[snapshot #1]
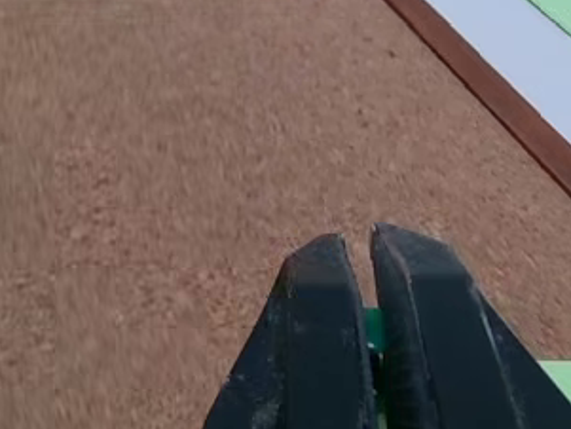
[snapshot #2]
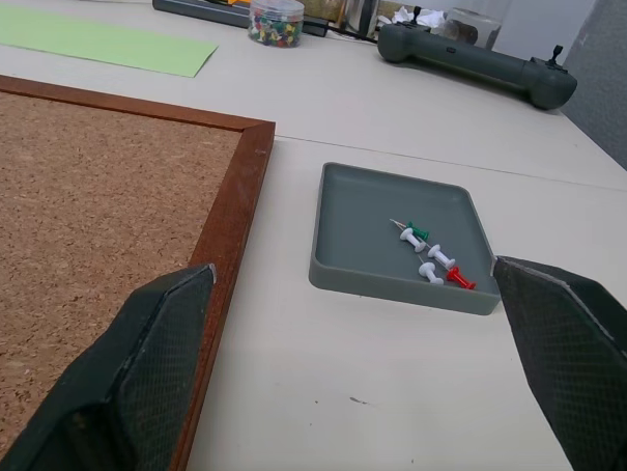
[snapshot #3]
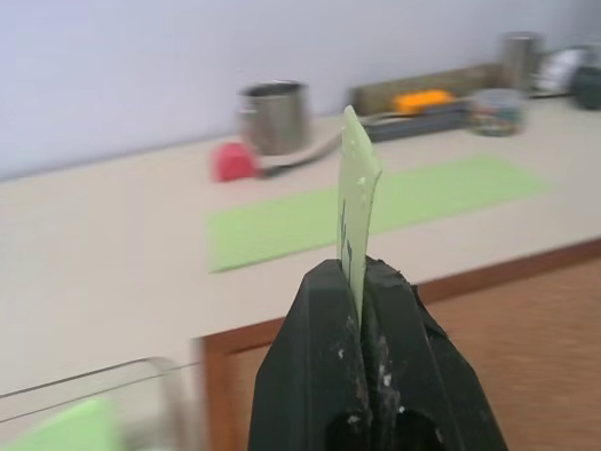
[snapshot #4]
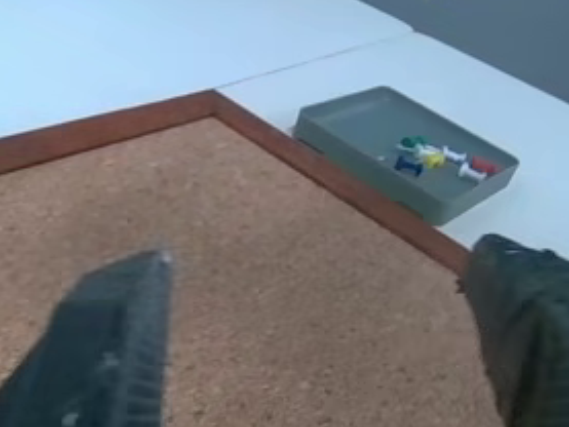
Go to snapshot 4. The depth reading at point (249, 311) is 26.0 cm.
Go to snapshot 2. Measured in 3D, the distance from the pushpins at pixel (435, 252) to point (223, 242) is 10.8 cm.
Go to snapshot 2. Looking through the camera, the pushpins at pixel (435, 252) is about 21.1 cm away.
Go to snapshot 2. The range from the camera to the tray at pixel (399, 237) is 21.9 cm.
